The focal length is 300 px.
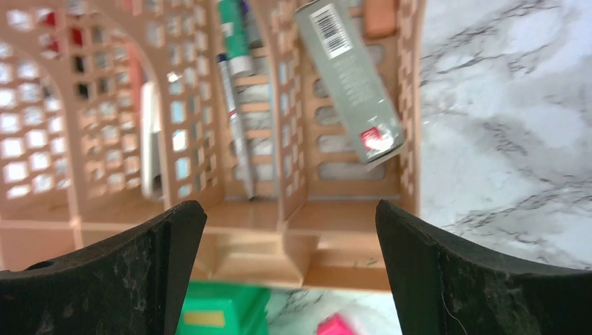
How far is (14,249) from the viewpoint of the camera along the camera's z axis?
0.797ft

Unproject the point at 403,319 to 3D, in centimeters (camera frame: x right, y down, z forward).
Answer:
(3.9, 5.6, 11.1)

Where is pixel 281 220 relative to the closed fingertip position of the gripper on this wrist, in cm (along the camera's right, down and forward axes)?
(-0.6, 1.5, 5.3)

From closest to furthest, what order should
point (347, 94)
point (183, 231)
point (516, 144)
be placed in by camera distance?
point (183, 231)
point (347, 94)
point (516, 144)

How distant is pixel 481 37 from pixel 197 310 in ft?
0.976

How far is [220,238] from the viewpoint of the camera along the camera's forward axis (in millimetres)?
264

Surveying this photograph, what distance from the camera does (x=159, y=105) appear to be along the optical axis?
0.688 ft

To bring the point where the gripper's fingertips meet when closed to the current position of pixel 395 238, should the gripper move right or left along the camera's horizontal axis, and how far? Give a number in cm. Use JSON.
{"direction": "right", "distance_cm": 4.3}

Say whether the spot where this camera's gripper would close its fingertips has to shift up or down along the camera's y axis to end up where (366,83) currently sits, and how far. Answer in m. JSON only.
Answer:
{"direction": "up", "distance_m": 0.078}

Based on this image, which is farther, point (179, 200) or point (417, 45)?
point (179, 200)

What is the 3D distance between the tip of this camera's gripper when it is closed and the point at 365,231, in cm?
6.4

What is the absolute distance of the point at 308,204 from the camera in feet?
0.851

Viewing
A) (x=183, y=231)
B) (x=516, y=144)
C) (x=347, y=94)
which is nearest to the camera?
(x=183, y=231)

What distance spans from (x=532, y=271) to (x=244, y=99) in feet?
0.820

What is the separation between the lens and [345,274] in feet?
0.866

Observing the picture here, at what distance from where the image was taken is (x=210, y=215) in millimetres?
243

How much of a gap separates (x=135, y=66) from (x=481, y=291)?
0.327 metres

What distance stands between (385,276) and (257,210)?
122 millimetres

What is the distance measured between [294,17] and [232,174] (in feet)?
0.482

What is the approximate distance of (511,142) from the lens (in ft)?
0.768

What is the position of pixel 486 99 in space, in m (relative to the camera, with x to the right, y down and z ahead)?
(0.147, -0.054, 0.234)

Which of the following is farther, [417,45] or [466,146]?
[466,146]

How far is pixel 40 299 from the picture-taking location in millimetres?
57

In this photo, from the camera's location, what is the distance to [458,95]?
0.778 ft

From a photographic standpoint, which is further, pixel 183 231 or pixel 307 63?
pixel 307 63

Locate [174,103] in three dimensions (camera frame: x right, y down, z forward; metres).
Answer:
(-0.097, -0.051, 0.236)

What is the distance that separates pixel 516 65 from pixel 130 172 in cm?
34.6
